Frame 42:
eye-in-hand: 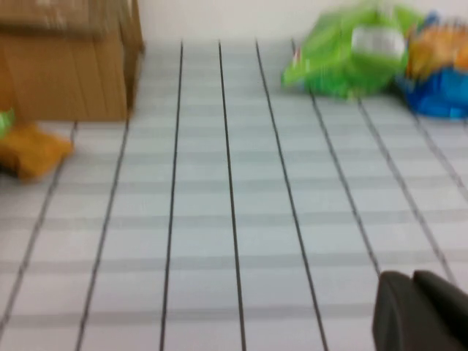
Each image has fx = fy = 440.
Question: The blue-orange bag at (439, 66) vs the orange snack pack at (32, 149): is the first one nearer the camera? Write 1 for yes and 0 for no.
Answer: 0

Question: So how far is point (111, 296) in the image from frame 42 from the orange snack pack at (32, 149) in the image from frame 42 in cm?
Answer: ~15 centimetres

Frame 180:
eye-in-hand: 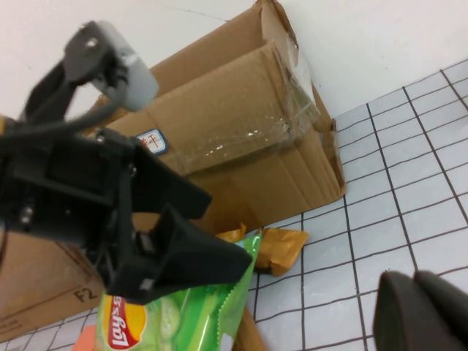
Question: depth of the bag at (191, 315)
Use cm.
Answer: ~29 centimetres

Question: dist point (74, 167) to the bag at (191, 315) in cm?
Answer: ~13 centimetres

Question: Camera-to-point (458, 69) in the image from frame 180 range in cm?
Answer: ~54 centimetres

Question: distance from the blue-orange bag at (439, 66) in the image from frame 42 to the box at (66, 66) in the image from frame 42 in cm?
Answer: ~34 centimetres

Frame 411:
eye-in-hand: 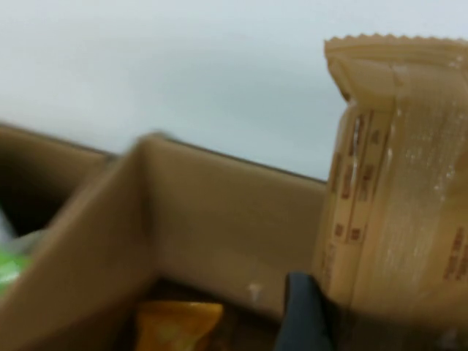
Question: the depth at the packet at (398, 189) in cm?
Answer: ~10 centimetres

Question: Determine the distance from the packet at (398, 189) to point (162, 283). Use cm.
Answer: ~33 centimetres

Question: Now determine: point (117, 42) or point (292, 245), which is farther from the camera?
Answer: point (292, 245)

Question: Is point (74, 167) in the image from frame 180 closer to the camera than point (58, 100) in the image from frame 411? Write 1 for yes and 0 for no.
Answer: 1

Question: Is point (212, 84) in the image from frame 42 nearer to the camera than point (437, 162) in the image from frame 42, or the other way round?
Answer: point (437, 162) in the image from frame 42

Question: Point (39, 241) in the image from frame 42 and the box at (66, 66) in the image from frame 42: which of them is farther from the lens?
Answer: the box at (66, 66) in the image from frame 42

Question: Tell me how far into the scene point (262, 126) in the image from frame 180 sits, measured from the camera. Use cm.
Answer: ~40 centimetres

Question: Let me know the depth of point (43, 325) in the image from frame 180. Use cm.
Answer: ~57 centimetres

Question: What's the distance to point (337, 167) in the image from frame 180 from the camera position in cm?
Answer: ~47 centimetres

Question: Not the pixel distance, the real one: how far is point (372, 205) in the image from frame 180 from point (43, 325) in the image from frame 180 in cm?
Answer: ~43 centimetres

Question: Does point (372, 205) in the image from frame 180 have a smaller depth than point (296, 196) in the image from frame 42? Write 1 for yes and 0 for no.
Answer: 0

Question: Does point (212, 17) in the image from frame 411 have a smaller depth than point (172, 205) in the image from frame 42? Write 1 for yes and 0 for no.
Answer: 1

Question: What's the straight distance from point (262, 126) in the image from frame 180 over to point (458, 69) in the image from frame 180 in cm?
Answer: ~30 centimetres

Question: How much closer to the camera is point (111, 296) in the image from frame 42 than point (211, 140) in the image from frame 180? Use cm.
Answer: 13 centimetres

